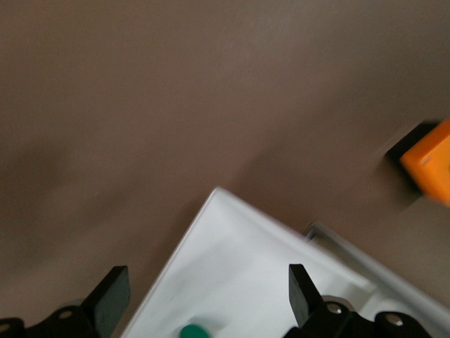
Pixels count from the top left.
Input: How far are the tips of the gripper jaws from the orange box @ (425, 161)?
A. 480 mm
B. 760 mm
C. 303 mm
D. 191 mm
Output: C
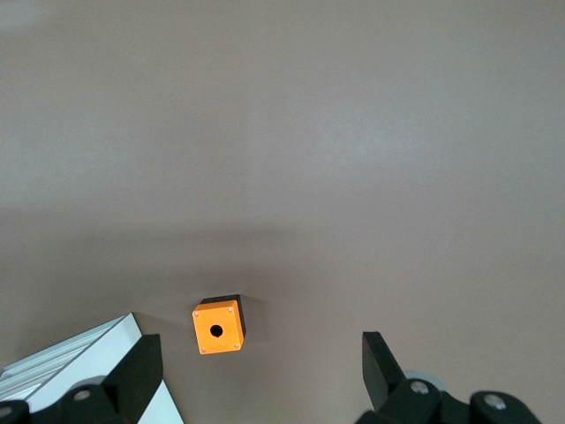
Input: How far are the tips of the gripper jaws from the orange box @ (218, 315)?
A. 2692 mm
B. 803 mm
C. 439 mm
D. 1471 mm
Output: C
